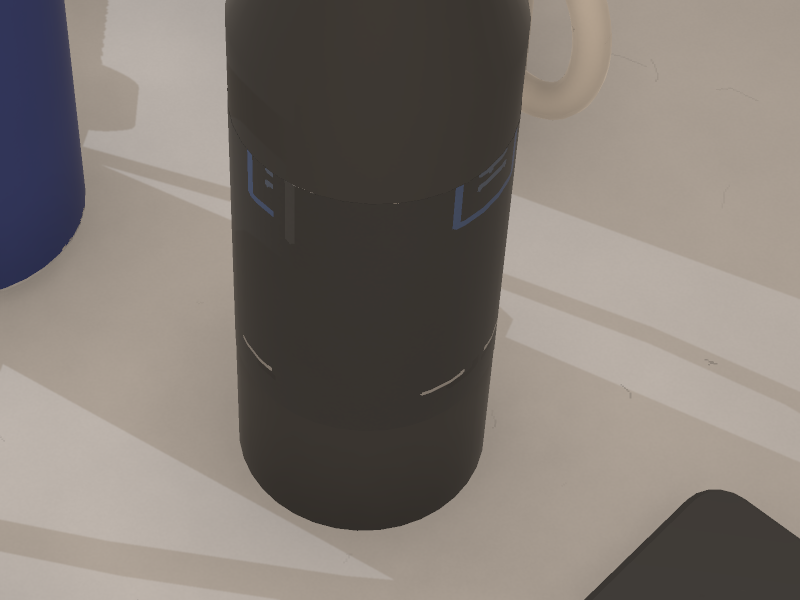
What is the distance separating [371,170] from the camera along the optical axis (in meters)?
0.42

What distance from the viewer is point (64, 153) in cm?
53.8

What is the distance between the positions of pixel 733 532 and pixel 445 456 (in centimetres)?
6.9

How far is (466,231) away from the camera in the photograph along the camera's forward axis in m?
0.44

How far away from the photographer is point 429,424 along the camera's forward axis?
48.6cm

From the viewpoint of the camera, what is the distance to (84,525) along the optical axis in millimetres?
511

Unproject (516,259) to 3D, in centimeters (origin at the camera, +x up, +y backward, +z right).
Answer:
(1.1, -56.8, 3.0)

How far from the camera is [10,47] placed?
0.49m

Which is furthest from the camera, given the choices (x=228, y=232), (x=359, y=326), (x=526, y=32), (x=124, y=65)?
(x=124, y=65)

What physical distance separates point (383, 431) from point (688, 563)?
0.254ft

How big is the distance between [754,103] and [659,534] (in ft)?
0.52

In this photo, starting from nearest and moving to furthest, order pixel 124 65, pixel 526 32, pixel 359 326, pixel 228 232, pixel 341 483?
pixel 526 32, pixel 359 326, pixel 341 483, pixel 228 232, pixel 124 65

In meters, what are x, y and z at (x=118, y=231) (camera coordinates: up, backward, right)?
(0.018, -0.569, -0.074)

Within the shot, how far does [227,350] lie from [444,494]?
0.07 m

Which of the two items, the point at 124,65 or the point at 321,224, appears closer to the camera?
the point at 321,224

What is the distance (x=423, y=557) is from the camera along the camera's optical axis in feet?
1.67

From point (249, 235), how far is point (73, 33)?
18.6cm

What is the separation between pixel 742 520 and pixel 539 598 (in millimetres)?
50

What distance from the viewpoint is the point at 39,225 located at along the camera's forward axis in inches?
21.34

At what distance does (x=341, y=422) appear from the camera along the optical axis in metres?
0.48

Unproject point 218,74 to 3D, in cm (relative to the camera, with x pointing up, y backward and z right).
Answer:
(6.3, -60.8, -5.1)

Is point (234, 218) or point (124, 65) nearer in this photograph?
point (234, 218)

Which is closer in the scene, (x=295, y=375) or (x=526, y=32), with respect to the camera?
(x=526, y=32)
